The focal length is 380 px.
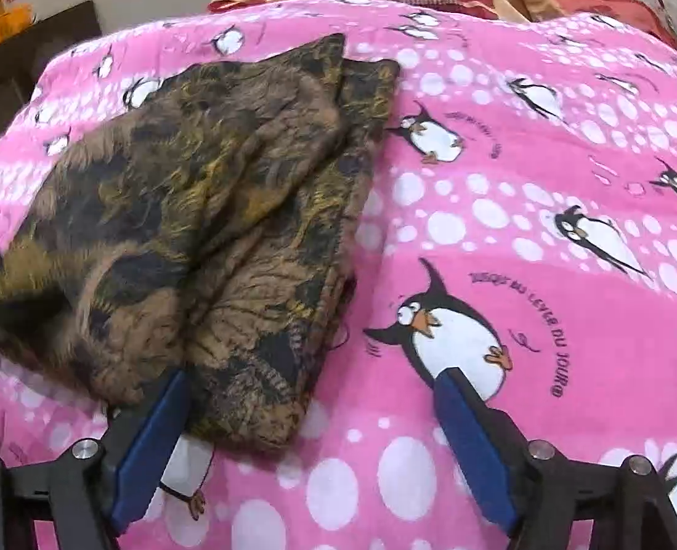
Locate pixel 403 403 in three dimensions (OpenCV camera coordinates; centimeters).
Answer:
(2.4, 4.6, 12.9)

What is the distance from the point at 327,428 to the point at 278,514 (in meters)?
0.036

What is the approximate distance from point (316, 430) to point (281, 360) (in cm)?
2.9

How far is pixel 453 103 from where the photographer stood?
0.232 metres

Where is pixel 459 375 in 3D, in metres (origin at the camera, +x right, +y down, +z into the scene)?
(0.039, 0.032, 0.114)

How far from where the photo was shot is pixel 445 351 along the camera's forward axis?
0.448 feet

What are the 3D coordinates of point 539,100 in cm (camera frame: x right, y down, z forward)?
(15.4, -13.0, 23.5)

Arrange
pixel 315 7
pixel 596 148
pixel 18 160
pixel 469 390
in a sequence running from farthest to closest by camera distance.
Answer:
1. pixel 315 7
2. pixel 18 160
3. pixel 596 148
4. pixel 469 390

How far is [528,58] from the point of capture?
268 millimetres

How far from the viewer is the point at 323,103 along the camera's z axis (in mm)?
214

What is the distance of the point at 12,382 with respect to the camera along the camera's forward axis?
0.140 meters

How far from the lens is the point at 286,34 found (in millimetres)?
308

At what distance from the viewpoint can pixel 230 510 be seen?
113 mm

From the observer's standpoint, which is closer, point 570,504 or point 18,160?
point 570,504

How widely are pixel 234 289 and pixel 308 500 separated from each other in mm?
86

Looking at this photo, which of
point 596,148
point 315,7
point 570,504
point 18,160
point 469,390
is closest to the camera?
point 570,504

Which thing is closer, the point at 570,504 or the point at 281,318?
the point at 570,504

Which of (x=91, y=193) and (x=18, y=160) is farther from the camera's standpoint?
(x=18, y=160)

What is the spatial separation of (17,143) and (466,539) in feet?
1.879

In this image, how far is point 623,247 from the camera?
16.0 cm

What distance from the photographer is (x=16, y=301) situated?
0.119 metres

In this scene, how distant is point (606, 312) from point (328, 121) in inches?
6.87

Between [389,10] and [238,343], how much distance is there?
46.4 centimetres
